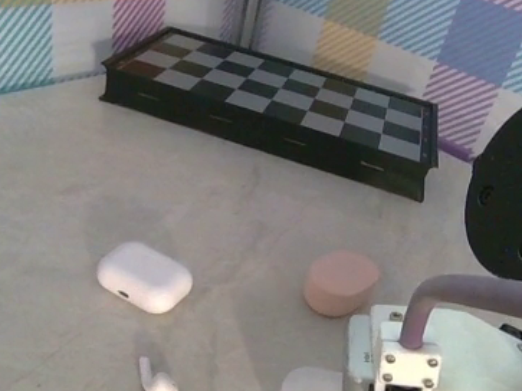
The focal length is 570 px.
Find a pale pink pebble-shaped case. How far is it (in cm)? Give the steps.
Pixel: (342, 281)
Edges: (308, 271), (372, 296)
Size in the image = sqrt((372 - 308)^2 + (296 - 271)^2) = 69 px
True size: about 5.0 cm
Distance = focal length * true size / size in the image = 570 * 5.0 / 69 = 41.3 cm
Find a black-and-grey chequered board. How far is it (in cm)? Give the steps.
Pixel: (272, 104)
Edges: (118, 54), (437, 156)
Size in the image = sqrt((437 - 118)^2 + (156 - 54)^2) = 335 px
True size: about 35.6 cm
Distance = focal length * true size / size in the image = 570 * 35.6 / 335 = 60.6 cm
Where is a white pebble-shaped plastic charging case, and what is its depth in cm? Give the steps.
Pixel: (145, 276)
Edges: (104, 255), (184, 298)
Size in the image = sqrt((184 - 104)^2 + (298 - 255)^2) = 91 px
True size: about 6.0 cm
Distance = focal length * true size / size in the image = 570 * 6.0 / 91 = 37.6 cm
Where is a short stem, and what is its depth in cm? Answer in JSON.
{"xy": [144, 370], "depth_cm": 31.9}
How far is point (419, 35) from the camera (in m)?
0.73
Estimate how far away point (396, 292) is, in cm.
43.1
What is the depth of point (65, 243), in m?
0.41
